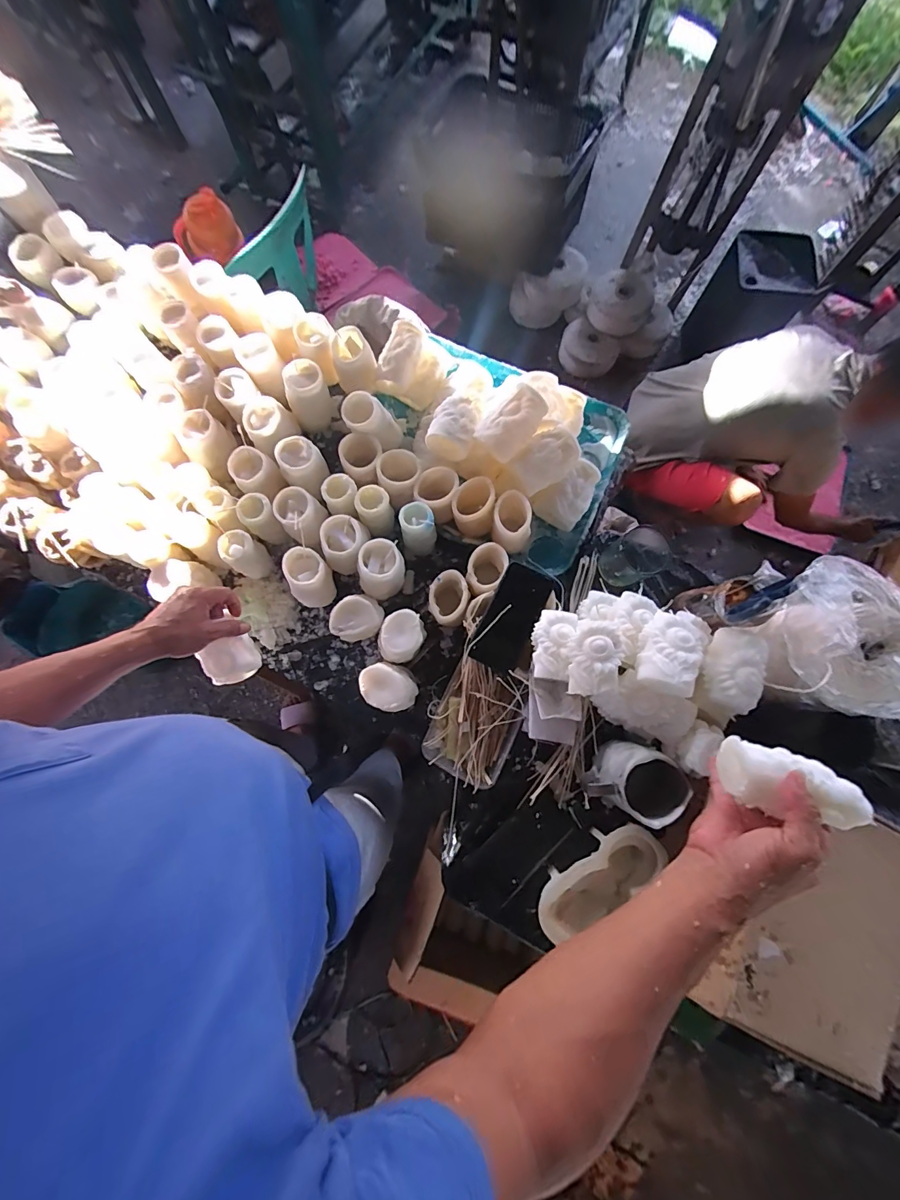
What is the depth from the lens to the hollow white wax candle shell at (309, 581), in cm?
67.0
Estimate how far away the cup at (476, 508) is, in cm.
69.7
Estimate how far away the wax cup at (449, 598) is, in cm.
68.2
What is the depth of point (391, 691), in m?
0.61
